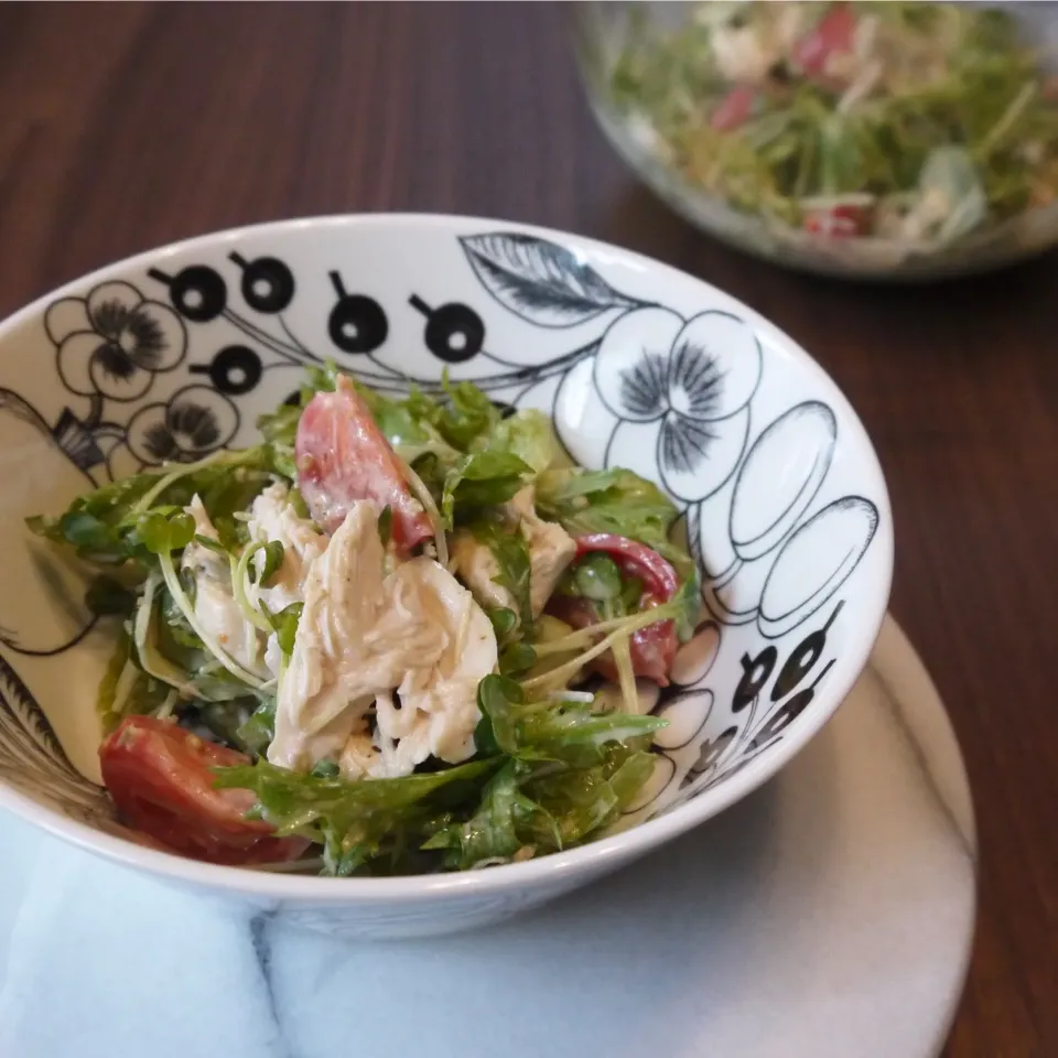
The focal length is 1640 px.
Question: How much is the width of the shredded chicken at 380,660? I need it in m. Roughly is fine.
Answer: 0.05 metres.

